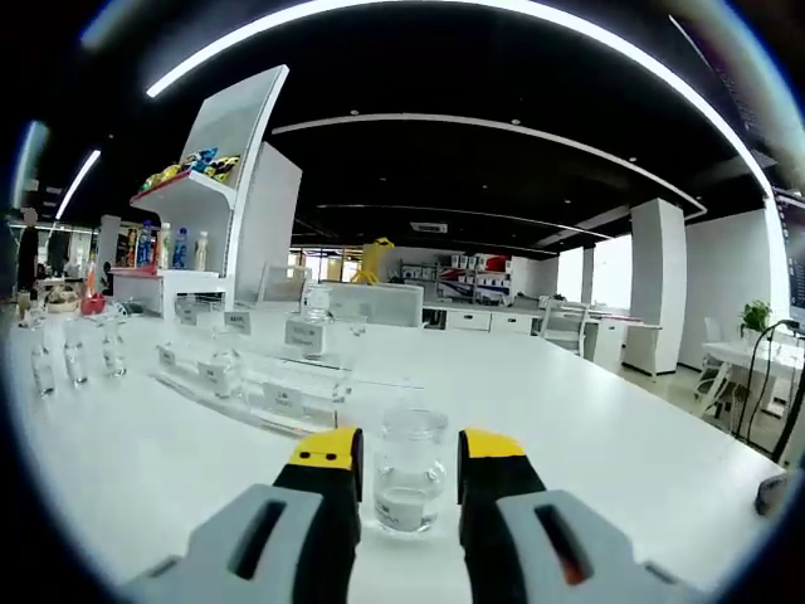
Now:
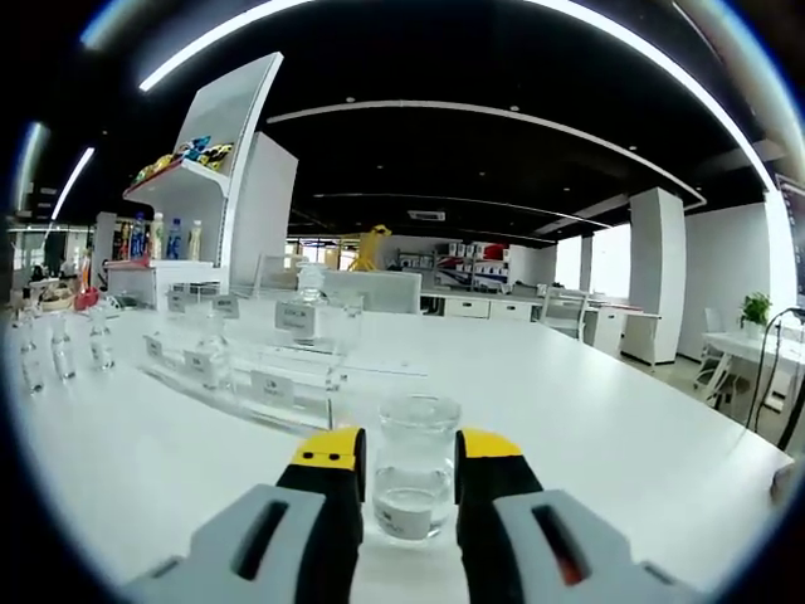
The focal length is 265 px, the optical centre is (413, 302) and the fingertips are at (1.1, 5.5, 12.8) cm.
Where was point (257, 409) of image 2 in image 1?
[266, 417]
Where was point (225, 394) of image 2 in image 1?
[237, 403]
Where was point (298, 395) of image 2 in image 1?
[307, 406]
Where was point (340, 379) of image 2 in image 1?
[345, 392]
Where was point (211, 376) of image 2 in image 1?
[224, 387]
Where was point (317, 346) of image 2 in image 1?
[324, 361]
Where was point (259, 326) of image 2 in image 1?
[270, 342]
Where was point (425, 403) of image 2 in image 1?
[420, 415]
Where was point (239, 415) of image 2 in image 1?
[250, 423]
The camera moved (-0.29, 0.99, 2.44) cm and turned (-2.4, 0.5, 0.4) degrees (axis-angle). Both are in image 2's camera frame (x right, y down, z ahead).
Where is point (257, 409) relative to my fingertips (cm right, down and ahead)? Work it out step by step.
In image 1: (266, 417)
Lens distortion: too large to triangulate
Depth by eye ≈ 21.9 cm
Right of the camera ≈ -15.8 cm
Down from the camera ≈ 10.9 cm
From the fingertips = (right, down, depth) - fingertips = (-15.8, 10.9, 21.9) - (1.1, 5.5, 12.8) = (-16.9, 5.4, 9.1) cm
Between the fingers? no
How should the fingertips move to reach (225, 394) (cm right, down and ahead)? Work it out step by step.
In image 1: (237, 403)
Lens distortion: too large to triangulate
Depth by eye ≈ 22.2 cm
Right of the camera ≈ -20.4 cm
Down from the camera ≈ 10.0 cm
From the fingertips = (right, down, depth) - fingertips = (-20.4, 10.0, 22.2) - (1.1, 5.5, 12.8) = (-21.5, 4.5, 9.4) cm
Between the fingers? no
